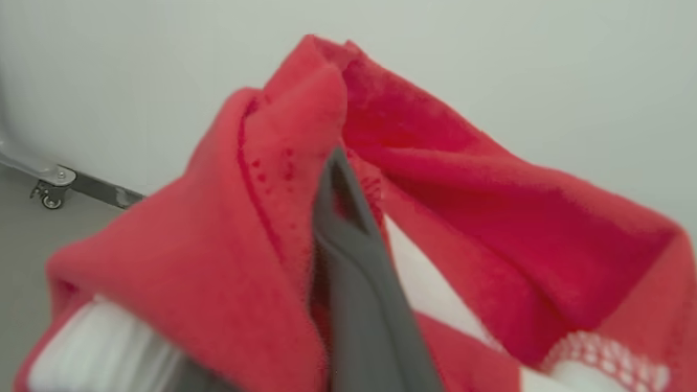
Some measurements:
Estimate depth: point [622, 90].
(1) 23.7 inches (2) 13.0 inches (3) 7.1 inches
-> 1
What is the distance between the camera and point [311, 15]?
(1) 13.0 inches (2) 26.0 inches
-> 2
Point [653, 19] vs point [453, 158]: is the first one nearer the camera?
(1) No (2) Yes
-> 1
Estimate the real-world distance between point [67, 48] and point [498, 235].
(1) 16.4 inches (2) 34.6 inches (3) 23.9 inches
-> 2
distance camera point [644, 79]
(1) 6.4 inches (2) 15.1 inches (3) 9.9 inches (4) 23.2 inches
-> 4
Distance of point [498, 235] from the lens?
(1) 5.1 inches (2) 2.5 inches (3) 7.2 inches (4) 3.6 inches
-> 1
